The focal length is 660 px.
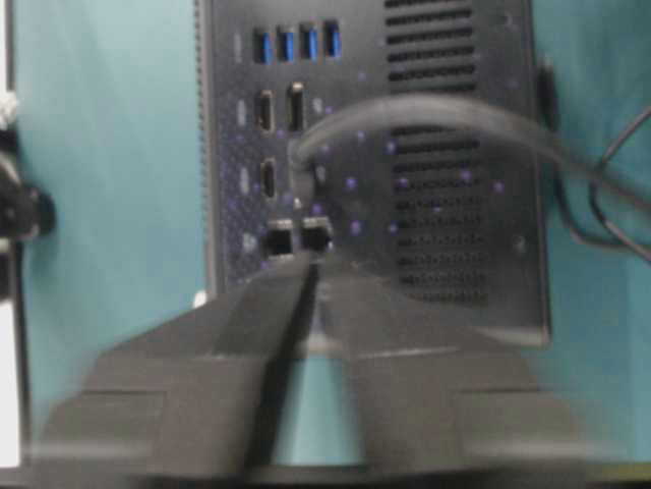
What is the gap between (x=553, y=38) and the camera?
1.262 feet

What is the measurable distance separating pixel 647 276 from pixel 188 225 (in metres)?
0.28

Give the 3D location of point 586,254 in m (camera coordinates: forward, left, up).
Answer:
(0.378, -0.151, 0.000)

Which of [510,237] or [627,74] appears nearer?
[510,237]

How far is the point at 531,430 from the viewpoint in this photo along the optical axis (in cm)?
7.5

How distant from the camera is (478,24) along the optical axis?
21.7 cm

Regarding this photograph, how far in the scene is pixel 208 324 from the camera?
10.3 centimetres

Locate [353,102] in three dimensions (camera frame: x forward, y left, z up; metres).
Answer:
(0.223, -0.011, 0.051)

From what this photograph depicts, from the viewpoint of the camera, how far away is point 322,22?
0.741 ft

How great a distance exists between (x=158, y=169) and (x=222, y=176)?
211mm

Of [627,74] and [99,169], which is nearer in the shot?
[627,74]

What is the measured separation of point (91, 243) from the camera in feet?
1.48

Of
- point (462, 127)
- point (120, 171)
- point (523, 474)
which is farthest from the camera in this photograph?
point (120, 171)

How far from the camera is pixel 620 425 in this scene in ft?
1.22

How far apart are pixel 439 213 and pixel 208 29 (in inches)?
4.08

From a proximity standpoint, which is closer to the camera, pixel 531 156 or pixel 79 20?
pixel 531 156

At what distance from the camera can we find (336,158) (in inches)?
8.86

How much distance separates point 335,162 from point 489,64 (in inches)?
2.35

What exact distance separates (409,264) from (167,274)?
0.25 meters

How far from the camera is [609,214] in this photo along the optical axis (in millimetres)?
366

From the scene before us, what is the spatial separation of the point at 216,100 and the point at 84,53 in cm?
25.9

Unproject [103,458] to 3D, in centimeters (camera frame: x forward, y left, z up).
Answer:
(7.2, 2.4, -2.2)

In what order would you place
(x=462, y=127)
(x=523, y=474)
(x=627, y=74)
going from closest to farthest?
1. (x=523, y=474)
2. (x=462, y=127)
3. (x=627, y=74)
